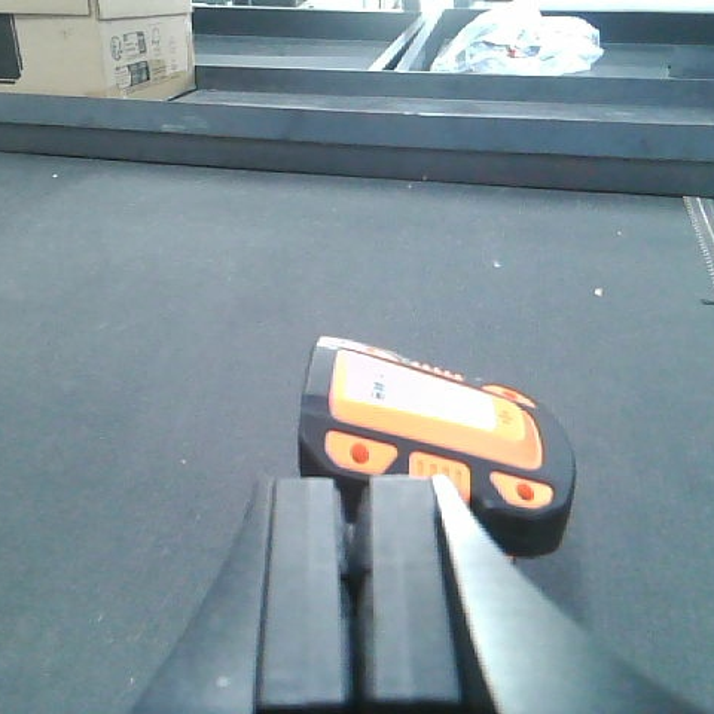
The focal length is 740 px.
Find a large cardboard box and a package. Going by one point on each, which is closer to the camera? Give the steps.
Large cardboard box: pixel (79, 48), depth ≈ 90.0 cm
Package: pixel (509, 40), depth ≈ 147.0 cm
Compare the depths: 90.0 < 147.0
Closer: large cardboard box
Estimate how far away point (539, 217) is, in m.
0.760
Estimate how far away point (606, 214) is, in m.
0.761
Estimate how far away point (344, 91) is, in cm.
109.1
